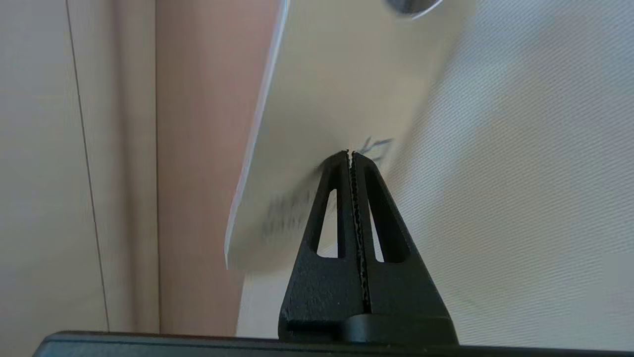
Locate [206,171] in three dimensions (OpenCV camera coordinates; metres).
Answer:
(-0.151, -0.011, 0.423)

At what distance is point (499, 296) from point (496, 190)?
0.175 ft

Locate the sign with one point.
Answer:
(337, 98)

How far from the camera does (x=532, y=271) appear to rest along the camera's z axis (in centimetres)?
14.2

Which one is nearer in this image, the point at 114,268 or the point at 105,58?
the point at 105,58

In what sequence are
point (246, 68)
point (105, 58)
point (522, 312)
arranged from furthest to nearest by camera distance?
1. point (105, 58)
2. point (246, 68)
3. point (522, 312)

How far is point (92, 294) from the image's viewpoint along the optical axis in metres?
0.535

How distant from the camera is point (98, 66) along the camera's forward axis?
41.4 centimetres

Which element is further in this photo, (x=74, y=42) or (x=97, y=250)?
(x=97, y=250)

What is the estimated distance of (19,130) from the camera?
38.0 cm

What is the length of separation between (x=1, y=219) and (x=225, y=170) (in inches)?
11.75

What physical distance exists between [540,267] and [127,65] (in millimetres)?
513

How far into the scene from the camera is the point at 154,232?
0.587m

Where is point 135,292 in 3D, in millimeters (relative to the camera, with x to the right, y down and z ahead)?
(-351, 215, 603)

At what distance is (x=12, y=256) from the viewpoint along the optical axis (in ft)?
1.404

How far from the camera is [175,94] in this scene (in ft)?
1.452

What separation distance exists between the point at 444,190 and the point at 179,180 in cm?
42.8

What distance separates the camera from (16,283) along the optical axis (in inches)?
17.52
